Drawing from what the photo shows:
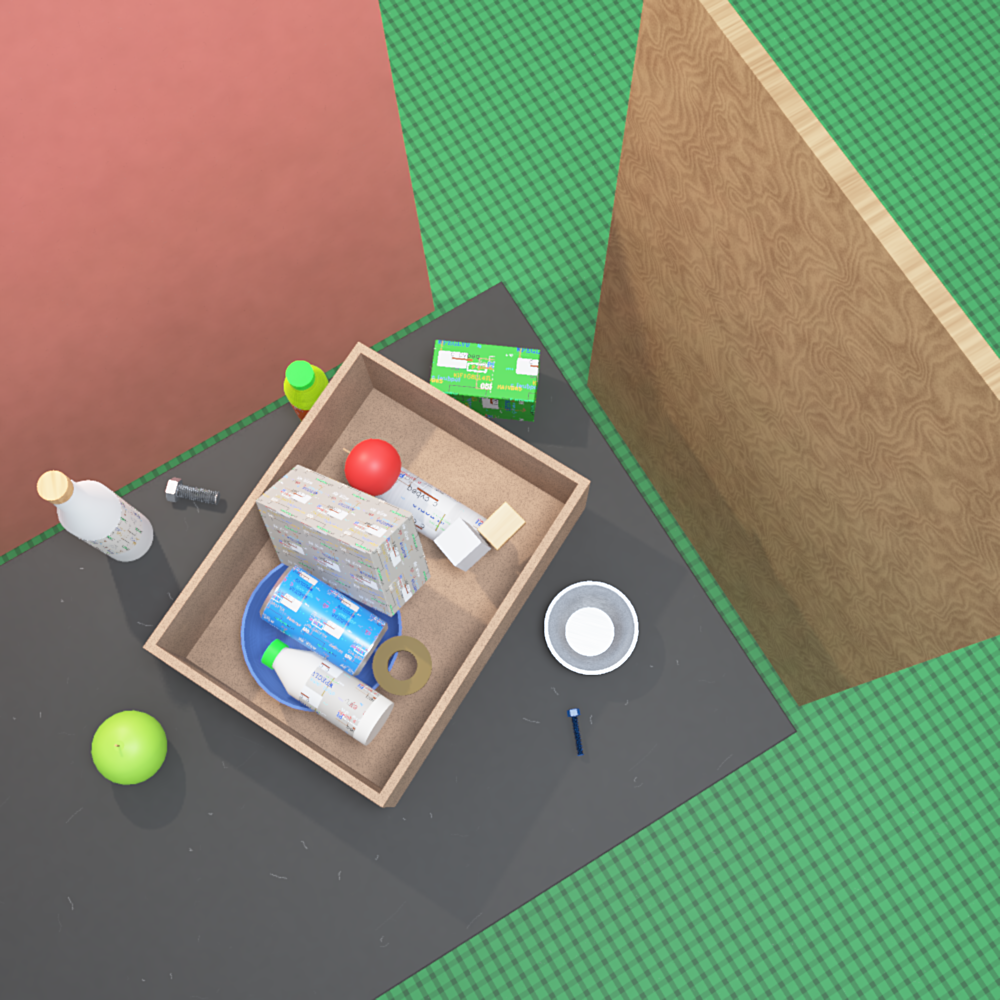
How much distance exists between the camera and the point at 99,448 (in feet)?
6.30

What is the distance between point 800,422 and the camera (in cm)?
131.4

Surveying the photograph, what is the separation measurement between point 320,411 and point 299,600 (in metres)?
0.21

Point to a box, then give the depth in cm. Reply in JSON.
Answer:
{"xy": [488, 378], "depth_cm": 136.8}

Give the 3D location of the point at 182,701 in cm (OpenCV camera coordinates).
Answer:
(-35.8, 22.7, 135.9)

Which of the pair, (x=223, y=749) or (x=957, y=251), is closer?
(x=223, y=749)

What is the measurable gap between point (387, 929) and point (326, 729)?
0.733 ft

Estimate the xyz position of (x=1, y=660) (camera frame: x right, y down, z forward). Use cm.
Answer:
(-56.8, 18.3, 137.5)

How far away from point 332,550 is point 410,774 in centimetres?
25.9

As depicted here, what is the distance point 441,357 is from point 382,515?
9.66 inches

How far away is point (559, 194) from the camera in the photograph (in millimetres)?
2219

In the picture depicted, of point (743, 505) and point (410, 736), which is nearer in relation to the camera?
point (410, 736)

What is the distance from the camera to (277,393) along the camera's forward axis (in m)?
2.11

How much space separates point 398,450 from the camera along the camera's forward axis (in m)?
1.42

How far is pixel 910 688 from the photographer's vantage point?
1987mm

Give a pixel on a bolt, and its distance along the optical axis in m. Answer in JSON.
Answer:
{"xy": [189, 492], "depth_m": 1.400}

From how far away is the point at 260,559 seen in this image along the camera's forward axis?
4.574 ft

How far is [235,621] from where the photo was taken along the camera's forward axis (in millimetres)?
1377

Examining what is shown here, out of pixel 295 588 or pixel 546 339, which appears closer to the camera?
pixel 295 588
